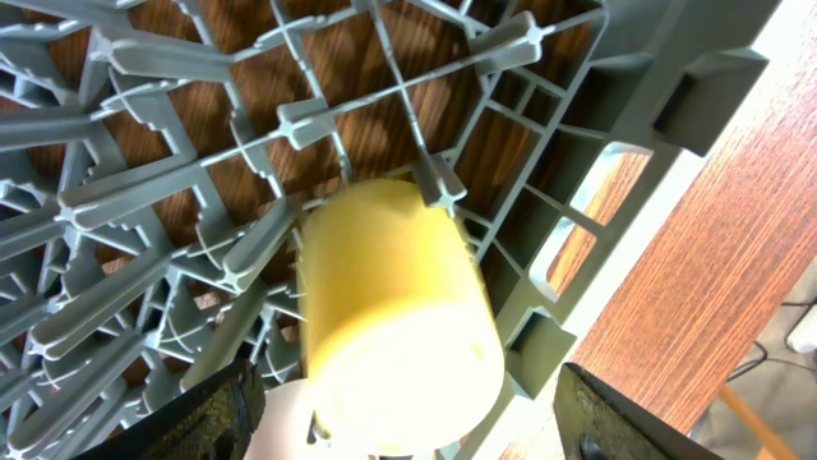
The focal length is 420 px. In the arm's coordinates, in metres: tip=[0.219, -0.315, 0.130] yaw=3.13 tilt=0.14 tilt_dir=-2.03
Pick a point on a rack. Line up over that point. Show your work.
Rack: pixel (155, 128)
Going straight down, the gripper lands at: (399, 329)
Offset right in the picture ≈ -0.110 m
Offset up in the picture ≈ 0.048 m
Picture right, in the arm's axes = (cos(yaw), sin(yaw)) = (cos(3.13), sin(3.13)) = (-1.000, 0.012)
Picture up, in the arm's axes = (-sin(yaw), cos(yaw)) = (-0.012, -1.000)
Move = offset right × picture right + offset up × picture up = -0.110 × (-1.000, 0.012) + 0.048 × (-0.012, -1.000) = (0.109, -0.049) m
New position = tip + move = (0.219, -0.315) + (0.109, -0.049) = (0.328, -0.364) m
Length of the move = √(0.109² + (-0.049)²) = 0.120 m
Lined up already (within 0.02 m)? 0.120 ≥ 0.02, so no
